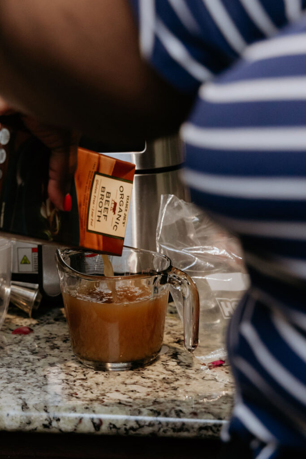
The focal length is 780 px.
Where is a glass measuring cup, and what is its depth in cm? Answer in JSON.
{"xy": [122, 305], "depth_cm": 98.5}
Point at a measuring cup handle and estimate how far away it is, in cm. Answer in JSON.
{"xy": [187, 306], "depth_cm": 100.7}
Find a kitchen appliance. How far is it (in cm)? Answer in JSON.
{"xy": [140, 214], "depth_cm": 118.9}
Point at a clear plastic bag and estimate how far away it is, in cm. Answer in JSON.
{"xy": [204, 269], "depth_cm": 110.5}
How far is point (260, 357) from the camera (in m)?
0.567
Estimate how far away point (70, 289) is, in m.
1.022
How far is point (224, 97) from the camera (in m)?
0.545
